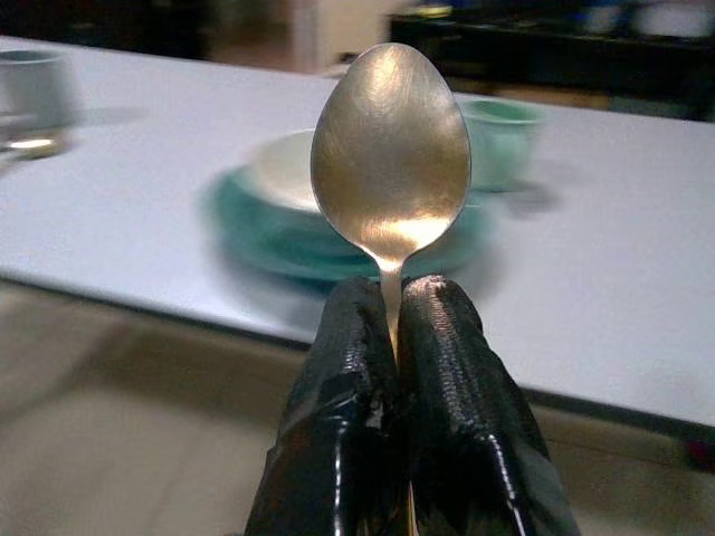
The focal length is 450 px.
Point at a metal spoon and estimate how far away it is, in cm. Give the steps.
Position in the image: (390, 152)
Endpoints: (310, 152), (453, 222)
Size in the image = √((453 - 310)² + (222 - 152)²) = 159 px
True size ≈ 4.4 cm
Depth = focal length × true size / size in the image = 450 × 4.4 / 159 = 12.5 cm
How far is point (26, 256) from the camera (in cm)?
32.7
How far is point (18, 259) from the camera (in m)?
0.323
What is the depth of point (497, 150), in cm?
41.1
